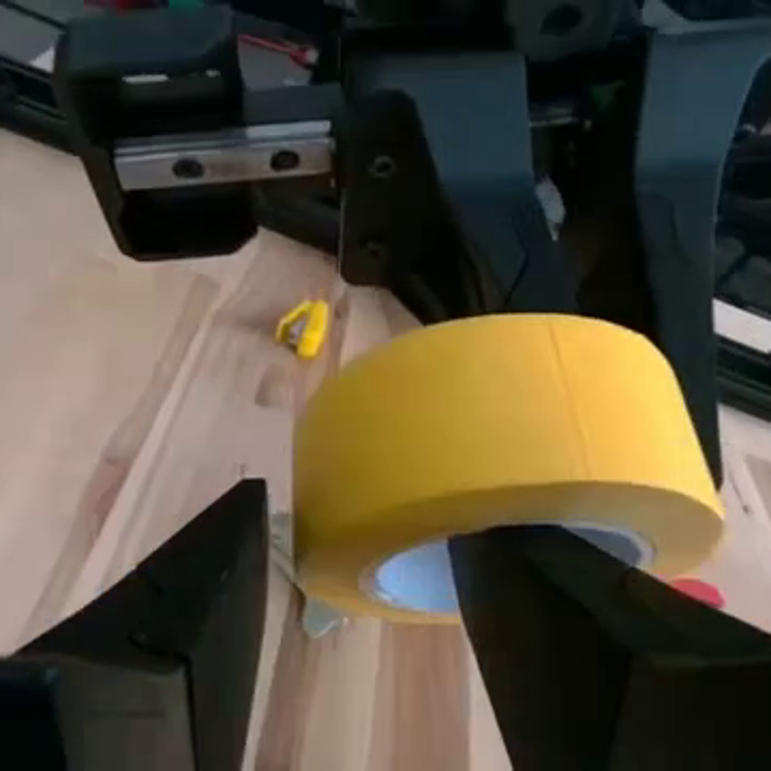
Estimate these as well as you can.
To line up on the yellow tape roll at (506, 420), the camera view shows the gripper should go up.
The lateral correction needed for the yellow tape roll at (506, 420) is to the right.
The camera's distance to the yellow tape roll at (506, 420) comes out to 84 millimetres.
